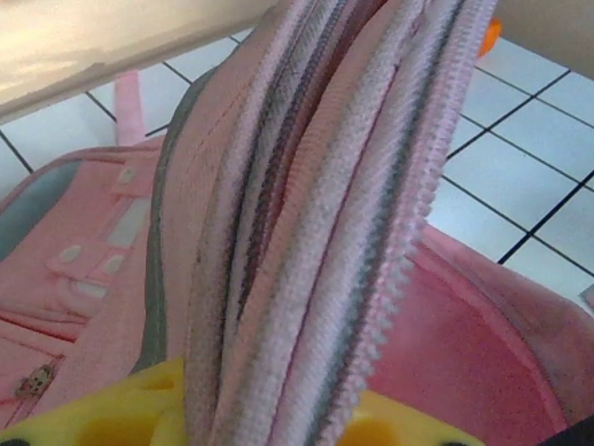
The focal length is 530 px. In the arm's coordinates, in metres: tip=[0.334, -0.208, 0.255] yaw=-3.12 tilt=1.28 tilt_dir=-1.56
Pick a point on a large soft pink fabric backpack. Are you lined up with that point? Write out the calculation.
Large soft pink fabric backpack: at (272, 243)
Going straight down, the gripper lands at: (226, 386)
Gap right in the picture ≈ 0.003 m
Gap up in the picture ≈ -0.002 m
Picture right, in the arm's axes = (cos(yaw), sin(yaw)) = (cos(-3.12), sin(-3.12)) = (-1.000, -0.022)
Picture up, in the arm's axes = (-sin(yaw), cos(yaw)) = (0.022, -1.000)
Move = gap right · picture right + gap up · picture up = 0.003 · (-1.000, -0.022) + (-0.002) · (0.022, -1.000) = (-0.003, 0.002) m
New position = tip + move = (0.334, -0.208) + (-0.003, 0.002) = (0.331, -0.206) m
Length of the move = √((-0.003)² + 0.002²) = 0.004 m
Lined up (within 0.02 m)? 0.004 < 0.02, so yes
